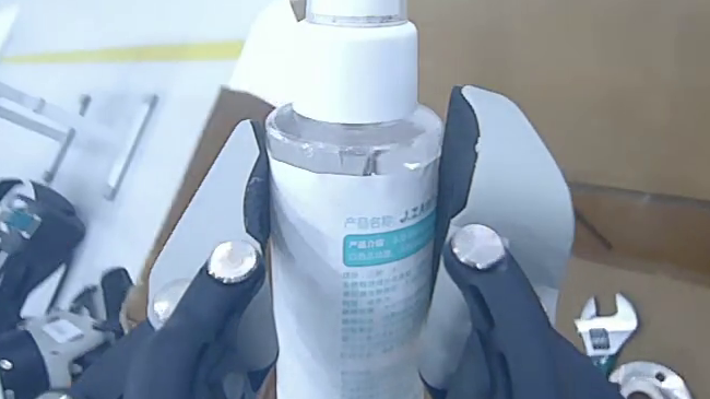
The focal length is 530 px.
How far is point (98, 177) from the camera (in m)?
2.285
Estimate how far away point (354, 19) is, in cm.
10.3
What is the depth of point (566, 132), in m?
0.258
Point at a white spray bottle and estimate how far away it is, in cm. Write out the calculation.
Location: (354, 148)
Endpoints: (271, 175), (436, 175)
Size in pixels = 436 - 271 = 165 px
Physical size ≈ 3.4 cm
Depth = focal length * physical size / size in pixels = 530 * 3.4 / 165 = 10.9 cm
